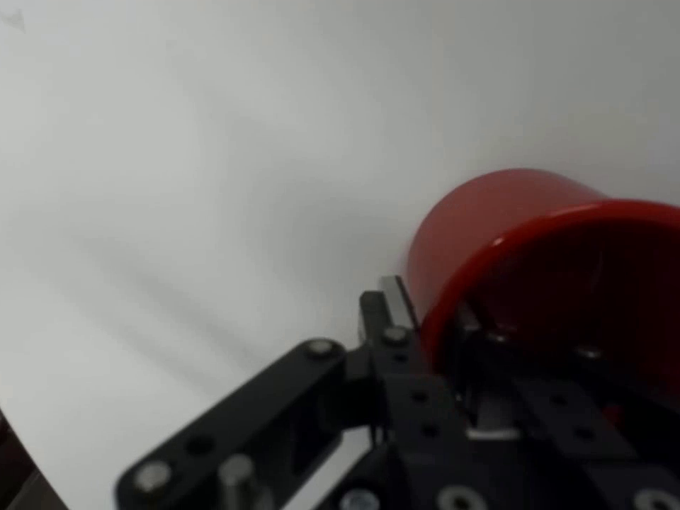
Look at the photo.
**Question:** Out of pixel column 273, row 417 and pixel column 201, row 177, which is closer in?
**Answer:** pixel column 273, row 417

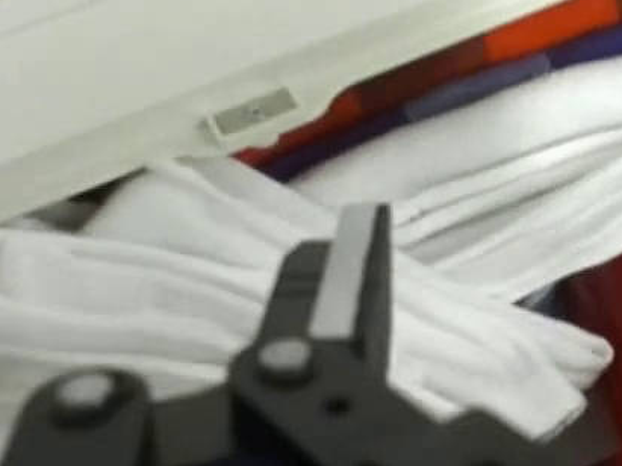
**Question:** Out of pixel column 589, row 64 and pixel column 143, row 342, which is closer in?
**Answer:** pixel column 143, row 342

